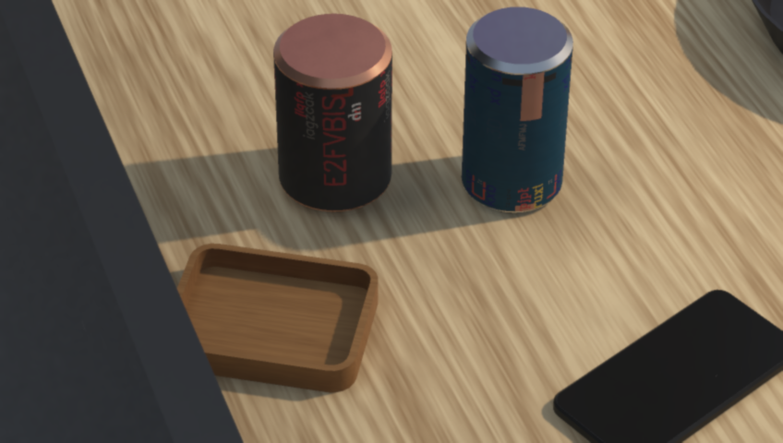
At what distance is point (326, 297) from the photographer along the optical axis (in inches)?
51.58

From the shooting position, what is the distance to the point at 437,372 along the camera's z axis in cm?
126.8

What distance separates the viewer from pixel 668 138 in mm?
1427

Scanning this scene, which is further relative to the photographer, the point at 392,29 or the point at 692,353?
the point at 392,29

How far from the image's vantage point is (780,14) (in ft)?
4.995

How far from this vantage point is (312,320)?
4.250ft

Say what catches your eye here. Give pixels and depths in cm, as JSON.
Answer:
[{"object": "tray", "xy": [280, 315], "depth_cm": 129.9}]

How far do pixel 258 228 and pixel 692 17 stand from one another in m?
0.375

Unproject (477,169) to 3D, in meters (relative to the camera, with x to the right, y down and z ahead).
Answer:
(0.055, -0.033, 1.355)

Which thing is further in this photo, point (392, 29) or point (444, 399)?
point (392, 29)

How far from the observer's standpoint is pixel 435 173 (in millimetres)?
1401

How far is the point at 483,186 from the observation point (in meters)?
1.361

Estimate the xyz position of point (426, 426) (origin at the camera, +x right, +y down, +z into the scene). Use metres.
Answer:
(0.020, 0.119, 1.236)

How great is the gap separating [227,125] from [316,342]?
0.217 m

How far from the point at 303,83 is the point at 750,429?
0.339 metres

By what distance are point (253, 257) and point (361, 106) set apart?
0.376ft

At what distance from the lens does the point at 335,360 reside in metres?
1.271
